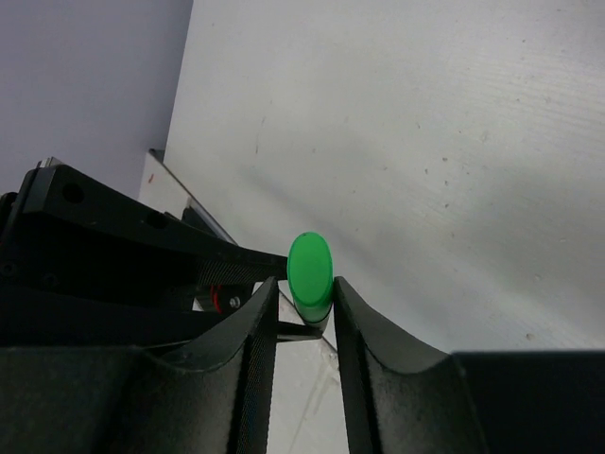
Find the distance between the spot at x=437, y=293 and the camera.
0.26 m

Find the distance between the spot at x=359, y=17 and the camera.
0.31 m

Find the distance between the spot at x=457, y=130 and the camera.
0.25 m

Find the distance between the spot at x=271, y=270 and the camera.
0.18 m

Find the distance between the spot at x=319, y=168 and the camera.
0.35 m

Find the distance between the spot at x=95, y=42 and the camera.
0.54 m

